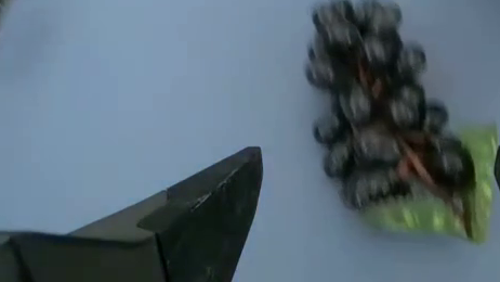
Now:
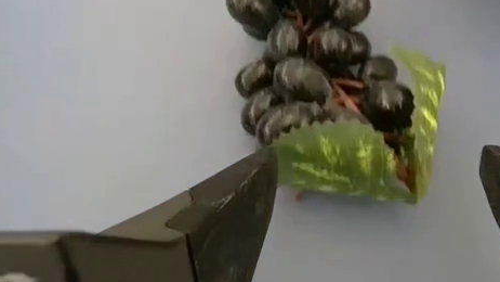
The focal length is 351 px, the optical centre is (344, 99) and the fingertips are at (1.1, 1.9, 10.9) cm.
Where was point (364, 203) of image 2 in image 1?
[426, 239]
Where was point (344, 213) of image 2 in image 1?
[406, 245]
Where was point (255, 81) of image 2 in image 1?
[331, 131]
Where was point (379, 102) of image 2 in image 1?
[441, 165]
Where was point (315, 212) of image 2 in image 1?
[377, 243]
